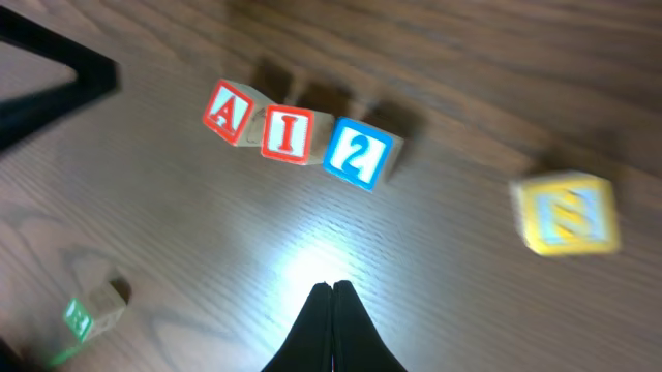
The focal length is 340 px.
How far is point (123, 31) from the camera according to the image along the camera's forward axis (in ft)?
0.86

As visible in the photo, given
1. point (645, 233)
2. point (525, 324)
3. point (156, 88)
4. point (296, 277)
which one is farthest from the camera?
point (156, 88)

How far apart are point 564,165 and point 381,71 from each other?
106mm

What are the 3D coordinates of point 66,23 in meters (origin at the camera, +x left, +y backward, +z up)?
(0.226, -0.287, 0.139)

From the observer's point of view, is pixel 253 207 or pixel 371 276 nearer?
pixel 371 276

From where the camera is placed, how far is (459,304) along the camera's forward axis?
0.619 ft

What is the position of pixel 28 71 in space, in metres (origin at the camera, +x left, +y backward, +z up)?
(0.282, -0.313, 0.106)

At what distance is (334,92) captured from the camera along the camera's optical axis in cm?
20.3

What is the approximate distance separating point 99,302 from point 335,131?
0.26 m

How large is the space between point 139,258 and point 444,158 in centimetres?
25.8

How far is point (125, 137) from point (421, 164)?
0.778 ft

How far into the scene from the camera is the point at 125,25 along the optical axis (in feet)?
0.86

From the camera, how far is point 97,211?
298 mm

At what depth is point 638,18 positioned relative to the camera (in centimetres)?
14.7

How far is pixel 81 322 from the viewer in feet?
0.91

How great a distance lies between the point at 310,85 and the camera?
20.9 centimetres

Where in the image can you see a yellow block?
(569, 215)

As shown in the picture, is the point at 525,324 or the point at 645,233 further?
the point at 525,324
